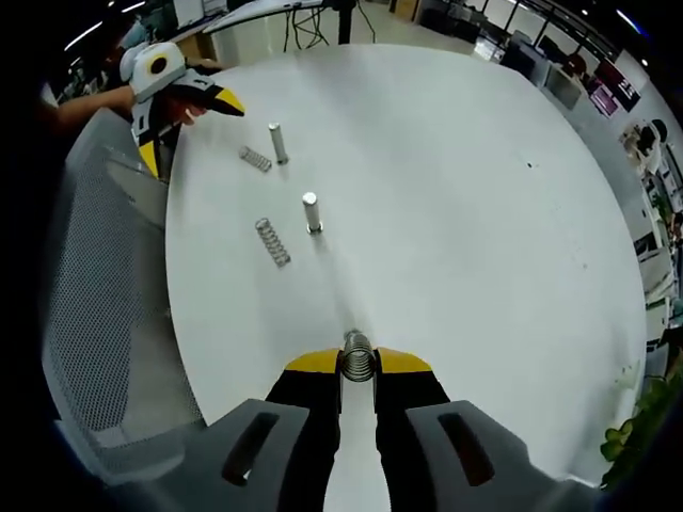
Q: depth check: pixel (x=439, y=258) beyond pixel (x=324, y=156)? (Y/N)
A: N
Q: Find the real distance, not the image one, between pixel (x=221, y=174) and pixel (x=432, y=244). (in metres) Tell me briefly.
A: Estimated: 0.272 meters.
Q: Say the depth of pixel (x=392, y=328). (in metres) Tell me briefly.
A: 0.198 meters or so.
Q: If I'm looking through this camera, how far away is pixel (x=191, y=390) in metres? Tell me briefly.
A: Looks like 0.160 meters.
